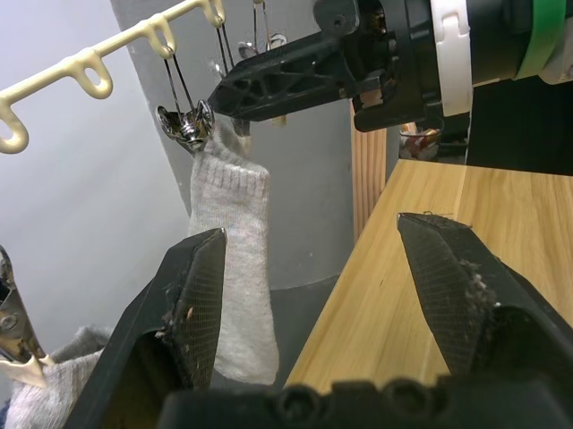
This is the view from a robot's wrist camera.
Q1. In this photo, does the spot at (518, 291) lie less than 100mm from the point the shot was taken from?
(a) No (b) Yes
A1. (b) Yes

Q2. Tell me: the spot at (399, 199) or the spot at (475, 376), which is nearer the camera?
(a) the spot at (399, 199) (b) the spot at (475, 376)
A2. (b) the spot at (475, 376)

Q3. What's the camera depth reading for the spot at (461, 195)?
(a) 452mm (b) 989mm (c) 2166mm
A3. (a) 452mm

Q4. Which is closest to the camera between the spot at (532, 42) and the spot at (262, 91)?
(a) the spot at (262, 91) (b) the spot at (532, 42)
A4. (b) the spot at (532, 42)

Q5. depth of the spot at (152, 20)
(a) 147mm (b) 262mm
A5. (a) 147mm

